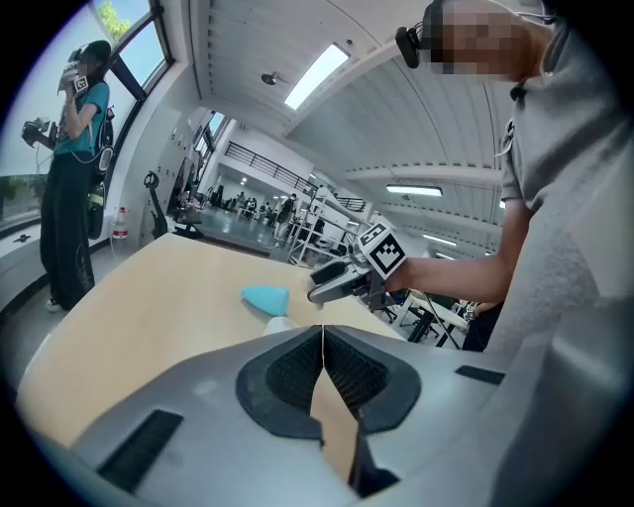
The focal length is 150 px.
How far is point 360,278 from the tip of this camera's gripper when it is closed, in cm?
16.8

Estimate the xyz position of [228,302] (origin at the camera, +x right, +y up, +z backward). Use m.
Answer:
(-0.263, -0.147, -0.384)

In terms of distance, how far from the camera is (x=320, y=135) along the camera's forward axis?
2619 mm

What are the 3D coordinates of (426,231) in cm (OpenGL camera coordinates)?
(378.9, 73.3, -462.2)

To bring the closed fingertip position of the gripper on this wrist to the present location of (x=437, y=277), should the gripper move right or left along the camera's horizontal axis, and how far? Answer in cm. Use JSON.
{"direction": "right", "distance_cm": 23.0}

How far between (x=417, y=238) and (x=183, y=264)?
19.328ft

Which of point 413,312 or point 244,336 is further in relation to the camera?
point 413,312

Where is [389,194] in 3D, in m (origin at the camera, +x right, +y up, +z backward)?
(2.038, 1.660, -3.947)

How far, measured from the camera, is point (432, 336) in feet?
8.293

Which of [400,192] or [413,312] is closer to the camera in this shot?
[413,312]

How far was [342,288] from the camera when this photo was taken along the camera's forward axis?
0.251 metres

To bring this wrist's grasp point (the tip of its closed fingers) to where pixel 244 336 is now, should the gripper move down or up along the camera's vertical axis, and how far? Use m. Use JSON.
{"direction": "down", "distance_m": 0.142}

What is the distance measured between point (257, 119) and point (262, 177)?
3.598 metres

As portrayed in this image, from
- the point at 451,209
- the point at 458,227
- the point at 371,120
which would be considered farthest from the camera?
the point at 458,227

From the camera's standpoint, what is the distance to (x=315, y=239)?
4.000 m

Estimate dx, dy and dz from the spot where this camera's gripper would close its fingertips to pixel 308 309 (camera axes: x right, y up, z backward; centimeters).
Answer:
(-4.8, -16.3, -43.2)

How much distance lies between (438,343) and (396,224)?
453.4 cm

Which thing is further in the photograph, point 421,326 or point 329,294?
point 421,326

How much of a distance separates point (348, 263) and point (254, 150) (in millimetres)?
7563

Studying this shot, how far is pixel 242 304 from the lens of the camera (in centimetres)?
40.5

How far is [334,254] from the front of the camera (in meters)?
4.258

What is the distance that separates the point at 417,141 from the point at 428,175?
2.243ft

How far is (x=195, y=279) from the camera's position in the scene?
0.398 meters

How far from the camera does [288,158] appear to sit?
5.992 metres

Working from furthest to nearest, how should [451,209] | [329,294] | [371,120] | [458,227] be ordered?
[458,227], [451,209], [371,120], [329,294]

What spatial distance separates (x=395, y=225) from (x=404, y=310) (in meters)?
3.557

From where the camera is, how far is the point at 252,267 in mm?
689
